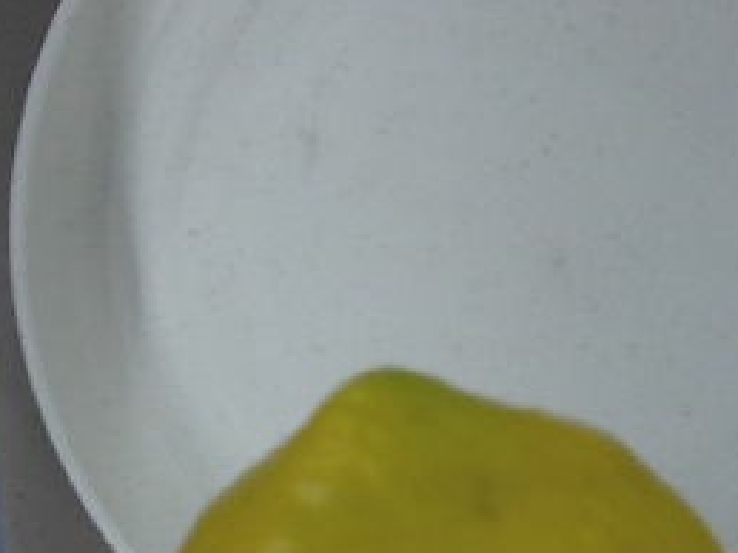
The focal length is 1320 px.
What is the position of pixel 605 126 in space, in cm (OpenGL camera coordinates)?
(4.4, 2.8, -24.9)

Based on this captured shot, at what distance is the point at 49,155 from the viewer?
23.2cm

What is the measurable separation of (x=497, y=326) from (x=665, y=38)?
0.204 feet

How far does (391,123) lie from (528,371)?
0.183 feet

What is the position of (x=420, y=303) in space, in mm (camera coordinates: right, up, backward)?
(10, -5, -257)

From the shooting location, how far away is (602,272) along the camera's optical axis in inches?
10.04

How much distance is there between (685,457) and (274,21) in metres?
0.117

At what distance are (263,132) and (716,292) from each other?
92 millimetres

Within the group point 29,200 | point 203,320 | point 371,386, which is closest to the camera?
point 371,386

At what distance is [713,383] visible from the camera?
0.851ft

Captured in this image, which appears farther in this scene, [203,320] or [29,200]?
[203,320]

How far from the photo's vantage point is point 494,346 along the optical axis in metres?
0.259

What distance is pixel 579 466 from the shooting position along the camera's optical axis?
0.129 m

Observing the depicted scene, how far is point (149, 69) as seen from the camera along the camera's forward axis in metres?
0.241

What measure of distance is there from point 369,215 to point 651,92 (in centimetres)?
5.7

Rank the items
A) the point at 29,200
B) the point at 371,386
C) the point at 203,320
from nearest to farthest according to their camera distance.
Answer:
the point at 371,386, the point at 29,200, the point at 203,320

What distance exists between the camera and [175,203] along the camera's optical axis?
0.252m

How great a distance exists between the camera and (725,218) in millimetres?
252

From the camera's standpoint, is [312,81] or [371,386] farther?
[312,81]

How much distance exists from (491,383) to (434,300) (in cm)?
2.0

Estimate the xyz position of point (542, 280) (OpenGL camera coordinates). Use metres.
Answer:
(0.034, -0.001, -0.256)

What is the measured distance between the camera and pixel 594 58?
246mm

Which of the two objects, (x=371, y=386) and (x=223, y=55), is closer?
(x=371, y=386)
